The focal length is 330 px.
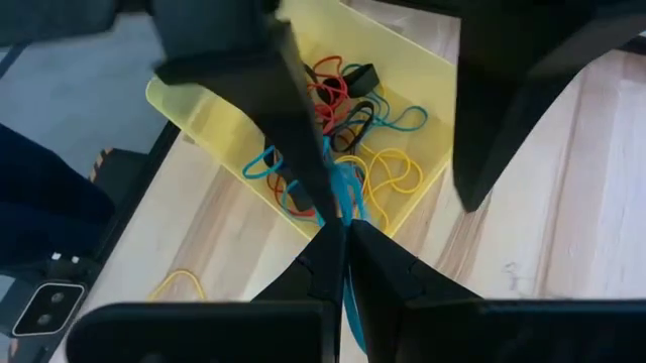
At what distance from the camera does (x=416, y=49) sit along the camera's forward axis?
294mm

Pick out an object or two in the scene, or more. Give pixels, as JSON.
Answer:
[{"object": "blue rubber band", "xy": [339, 187]}]

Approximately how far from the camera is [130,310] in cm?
3.5

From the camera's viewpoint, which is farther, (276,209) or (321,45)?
(321,45)

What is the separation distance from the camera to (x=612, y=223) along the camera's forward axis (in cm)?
27.8

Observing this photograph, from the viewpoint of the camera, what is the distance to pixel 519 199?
0.964ft

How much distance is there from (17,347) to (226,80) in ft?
1.18

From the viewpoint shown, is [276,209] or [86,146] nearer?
[276,209]

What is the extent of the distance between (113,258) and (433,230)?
1.005ft

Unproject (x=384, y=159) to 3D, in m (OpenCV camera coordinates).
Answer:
(0.061, -0.021, 0.320)

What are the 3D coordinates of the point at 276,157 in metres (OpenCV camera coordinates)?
(-0.043, -0.023, 0.316)

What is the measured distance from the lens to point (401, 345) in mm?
60

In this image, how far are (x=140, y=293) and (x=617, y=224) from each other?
429 mm

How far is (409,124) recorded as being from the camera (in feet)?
1.08

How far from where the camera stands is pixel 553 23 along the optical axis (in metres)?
0.08

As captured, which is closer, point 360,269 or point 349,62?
point 360,269

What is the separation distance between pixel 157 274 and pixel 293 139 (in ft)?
0.91

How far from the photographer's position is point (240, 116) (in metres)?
0.35
